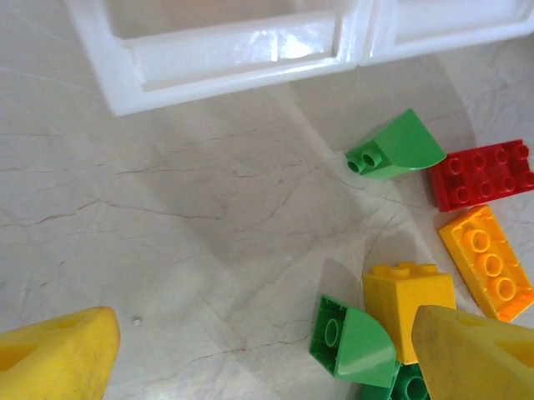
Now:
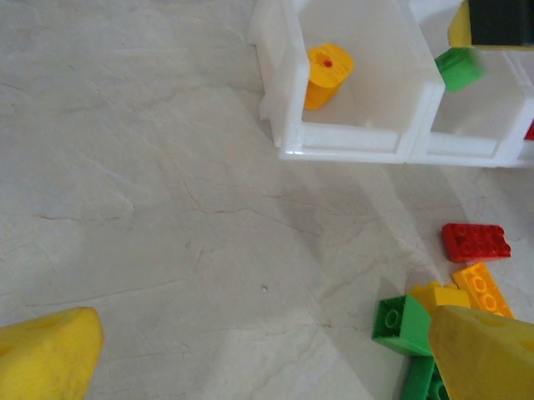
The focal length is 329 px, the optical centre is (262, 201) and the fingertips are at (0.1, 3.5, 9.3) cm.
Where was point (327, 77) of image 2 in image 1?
out of view
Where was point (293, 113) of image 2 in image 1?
[88, 32]
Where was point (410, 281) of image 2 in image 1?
[371, 256]
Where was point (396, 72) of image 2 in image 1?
out of view
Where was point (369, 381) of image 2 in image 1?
out of view
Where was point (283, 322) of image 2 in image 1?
[171, 361]
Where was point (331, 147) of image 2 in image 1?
[204, 75]
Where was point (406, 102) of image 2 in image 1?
out of view
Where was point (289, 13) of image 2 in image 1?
out of view
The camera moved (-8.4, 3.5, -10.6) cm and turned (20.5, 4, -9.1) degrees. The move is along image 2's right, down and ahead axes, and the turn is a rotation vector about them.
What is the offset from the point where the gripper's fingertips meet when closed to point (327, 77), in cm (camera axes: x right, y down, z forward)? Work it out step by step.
Same point in image 1: out of view, so can't triangulate
Depth: about 28.8 cm
Right of the camera: about 5.8 cm
Down from the camera: about -11.0 cm
From the fingertips = (right, down, depth) - fingertips = (5.8, -11.0, 28.8) - (0.1, 3.5, 9.3) = (5.7, -14.5, 19.5) cm
Is that point where the fingertips would close? no
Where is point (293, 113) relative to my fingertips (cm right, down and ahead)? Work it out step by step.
Same point in image 1: (88, 32)
Lens distortion: small
Corrected for the turn = (88, 32) rotated by (-20.5, -4, 9.1) degrees = (99, 135)
Parallax in x = 99 - 293 = -194 px
Pixels from centre = 99 - 262 = -163 px
Depth = (focal length * move right - pixels from centre * move ahead) / parallax = (329 * (-8.4) - (-163) * (-10.6)) / (-194) = (-2763.6 - 1727.8) / (-194) = -4491.4 / (-194) = 23.2 cm
Right of the camera = (x - centre x) * depth / focal length = (293 - 262) * 23.2 / 329 = 2.2 cm
Down from the camera = (y - centre y) * depth / focal length = (113 - 201) * 23.2 / 329 = -6.2 cm
From the fingertips = (right, down, depth) - fingertips = (2.2, -6.2, 23.2) - (0.1, 3.5, 9.3) = (2.1, -9.7, 13.9) cm
Is that point where the fingertips would close? no
